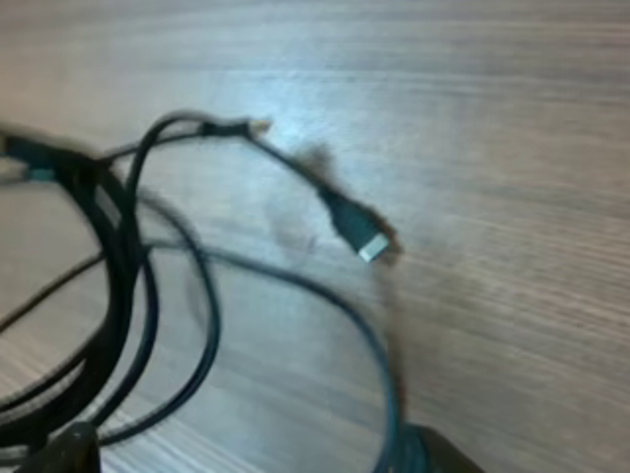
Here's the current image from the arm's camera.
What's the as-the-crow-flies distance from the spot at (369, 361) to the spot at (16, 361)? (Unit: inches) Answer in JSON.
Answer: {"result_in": 11.9}
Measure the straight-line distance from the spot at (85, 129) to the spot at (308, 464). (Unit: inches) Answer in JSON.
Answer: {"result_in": 11.7}
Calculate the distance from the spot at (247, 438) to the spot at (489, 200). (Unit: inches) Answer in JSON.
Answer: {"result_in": 7.6}
